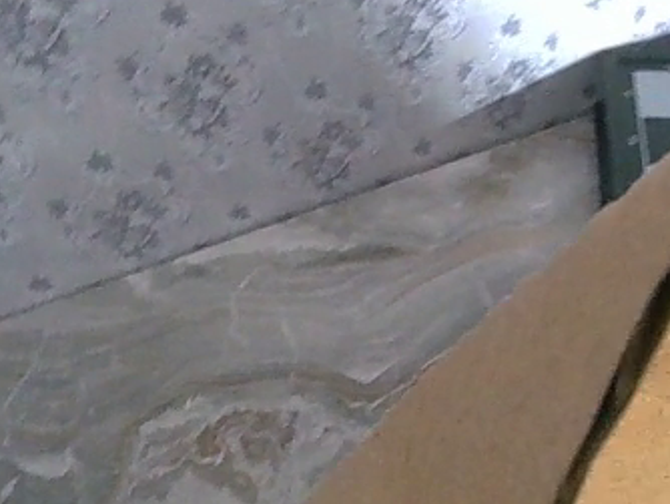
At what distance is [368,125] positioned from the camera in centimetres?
45.1

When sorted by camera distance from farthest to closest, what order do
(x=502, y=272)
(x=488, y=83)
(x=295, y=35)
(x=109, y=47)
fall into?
1. (x=488, y=83)
2. (x=502, y=272)
3. (x=295, y=35)
4. (x=109, y=47)

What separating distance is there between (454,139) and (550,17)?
90 millimetres

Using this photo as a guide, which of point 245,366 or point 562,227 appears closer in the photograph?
point 245,366

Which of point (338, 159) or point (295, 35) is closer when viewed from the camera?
point (295, 35)

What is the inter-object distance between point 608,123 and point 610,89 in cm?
2.9

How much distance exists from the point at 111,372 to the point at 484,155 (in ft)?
0.83

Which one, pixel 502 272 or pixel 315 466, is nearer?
pixel 315 466

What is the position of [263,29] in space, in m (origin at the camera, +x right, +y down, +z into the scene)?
(-0.034, -0.107, 0.386)

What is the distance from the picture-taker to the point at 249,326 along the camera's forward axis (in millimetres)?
425

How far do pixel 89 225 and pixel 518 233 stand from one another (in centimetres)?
23.5

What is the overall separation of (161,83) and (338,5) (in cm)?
9.4

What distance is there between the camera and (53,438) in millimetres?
397

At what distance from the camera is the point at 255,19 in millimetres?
381

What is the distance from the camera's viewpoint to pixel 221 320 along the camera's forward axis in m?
0.43

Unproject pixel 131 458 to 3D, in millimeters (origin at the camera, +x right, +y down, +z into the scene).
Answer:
(-98, 100, 384)

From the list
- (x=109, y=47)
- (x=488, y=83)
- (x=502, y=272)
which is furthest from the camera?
(x=488, y=83)

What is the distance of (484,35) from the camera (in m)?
0.43

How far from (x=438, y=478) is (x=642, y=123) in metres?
0.40

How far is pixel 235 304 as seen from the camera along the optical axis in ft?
1.43

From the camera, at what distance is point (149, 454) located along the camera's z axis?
38.4cm

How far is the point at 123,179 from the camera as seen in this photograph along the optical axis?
0.42m

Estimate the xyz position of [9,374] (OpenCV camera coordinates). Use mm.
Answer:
(-172, 65, 427)
